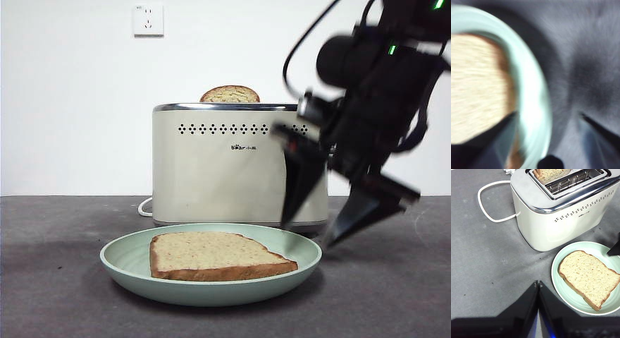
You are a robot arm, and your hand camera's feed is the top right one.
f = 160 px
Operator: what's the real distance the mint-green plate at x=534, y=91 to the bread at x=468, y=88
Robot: 75 mm.
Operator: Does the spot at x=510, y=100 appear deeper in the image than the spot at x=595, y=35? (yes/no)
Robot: Yes.
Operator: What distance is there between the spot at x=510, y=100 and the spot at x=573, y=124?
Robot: 67 mm.
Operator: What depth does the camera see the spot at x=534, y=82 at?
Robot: 163 mm.
